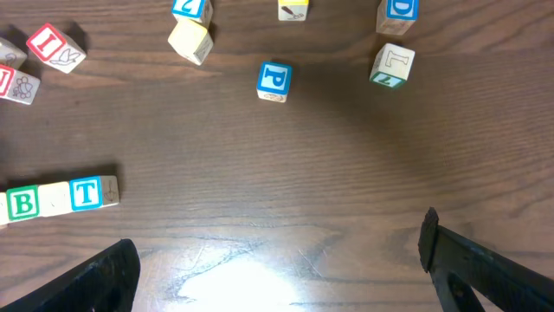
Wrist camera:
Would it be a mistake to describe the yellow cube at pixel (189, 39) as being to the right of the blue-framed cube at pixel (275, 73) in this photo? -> yes
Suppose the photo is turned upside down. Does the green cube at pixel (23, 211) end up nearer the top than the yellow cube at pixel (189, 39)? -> yes
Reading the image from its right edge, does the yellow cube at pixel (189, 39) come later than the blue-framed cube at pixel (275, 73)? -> yes
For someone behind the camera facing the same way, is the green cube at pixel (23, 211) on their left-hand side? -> yes
